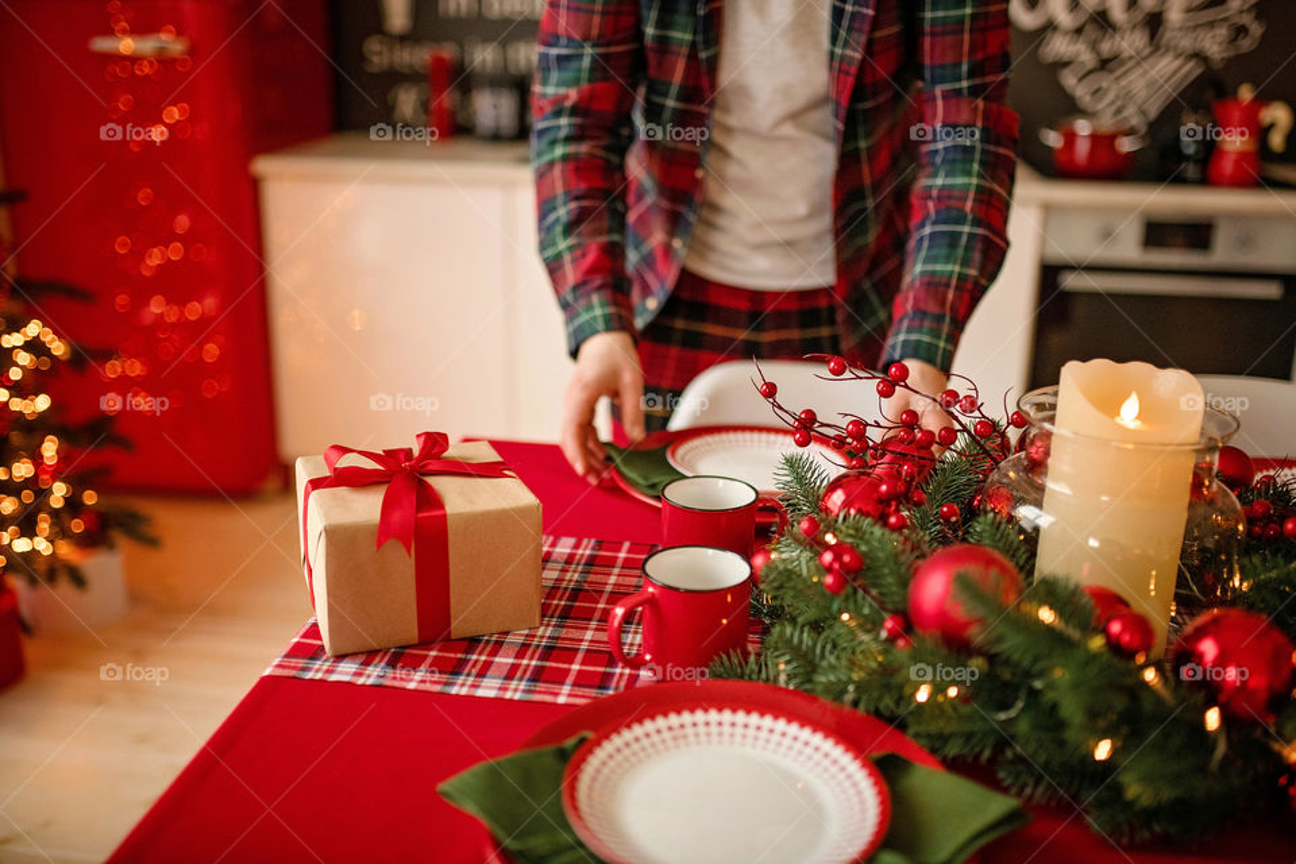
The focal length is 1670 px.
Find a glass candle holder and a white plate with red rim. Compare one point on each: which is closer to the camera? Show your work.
Glass candle holder: at (1127, 515), depth: about 116.9 cm
White plate with red rim: at (744, 454), depth: about 171.0 cm
Compare the depths: 116.9 < 171.0
Closer: glass candle holder
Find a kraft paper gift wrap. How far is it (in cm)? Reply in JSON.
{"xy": [389, 574], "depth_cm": 130.3}
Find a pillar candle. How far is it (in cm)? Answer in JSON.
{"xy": [1122, 482], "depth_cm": 116.2}
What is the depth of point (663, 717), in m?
1.18
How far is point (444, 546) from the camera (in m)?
1.32
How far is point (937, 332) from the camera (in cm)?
184.6
